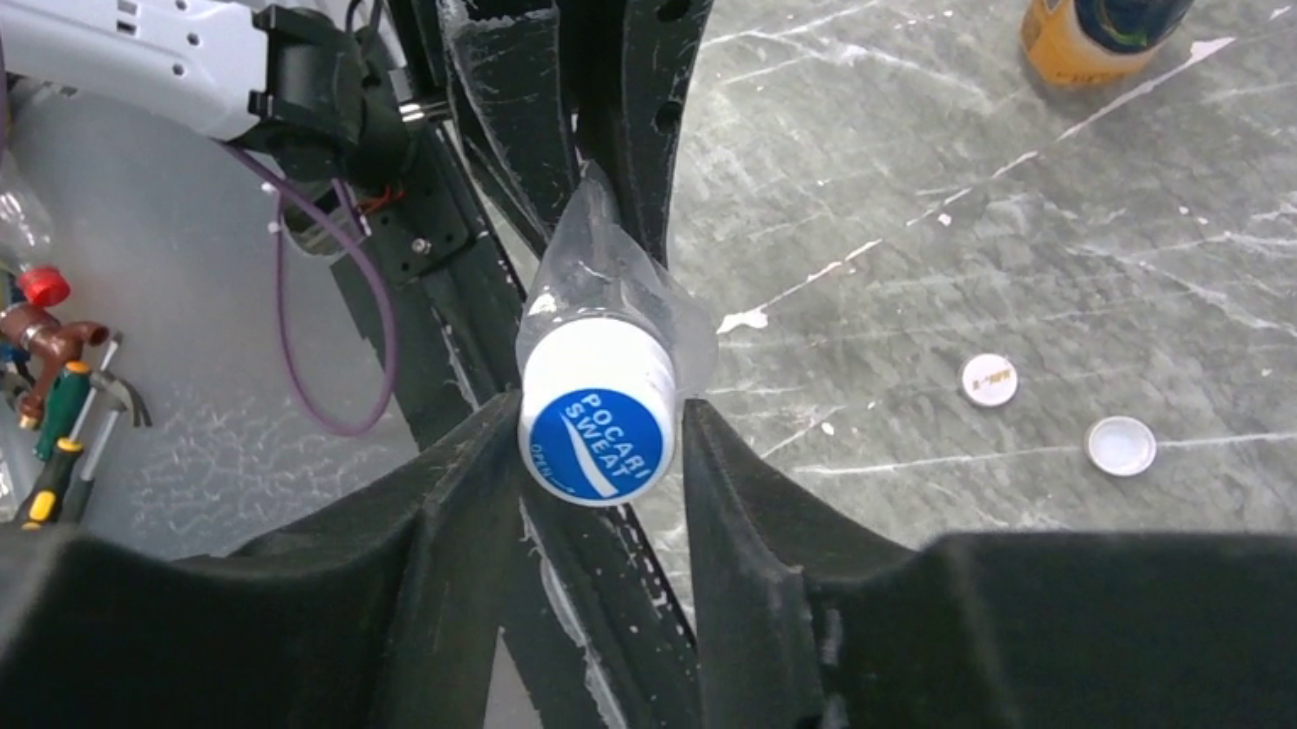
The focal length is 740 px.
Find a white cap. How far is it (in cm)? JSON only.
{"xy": [597, 378], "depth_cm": 13.2}
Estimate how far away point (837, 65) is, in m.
0.463
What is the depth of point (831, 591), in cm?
4.2
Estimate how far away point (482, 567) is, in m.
0.107
